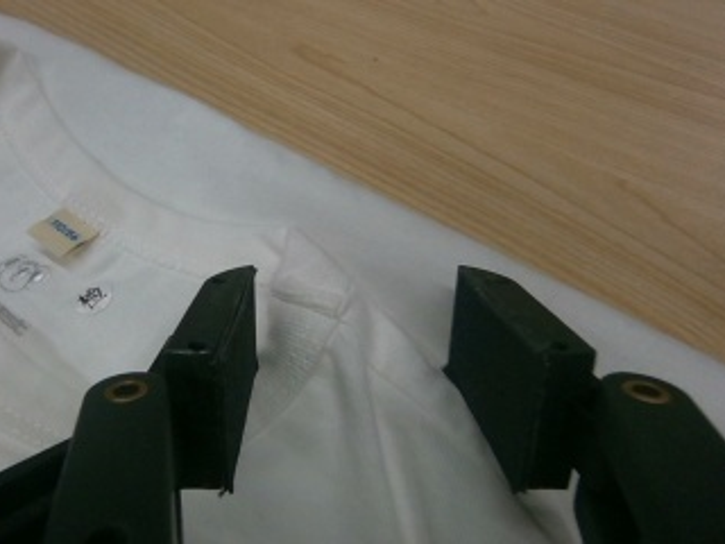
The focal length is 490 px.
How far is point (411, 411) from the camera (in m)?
0.093
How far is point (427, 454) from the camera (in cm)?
8.9
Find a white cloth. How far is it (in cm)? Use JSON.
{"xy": [365, 465], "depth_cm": 8.8}
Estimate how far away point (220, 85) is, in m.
0.170
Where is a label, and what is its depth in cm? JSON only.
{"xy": [62, 232], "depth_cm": 12.0}
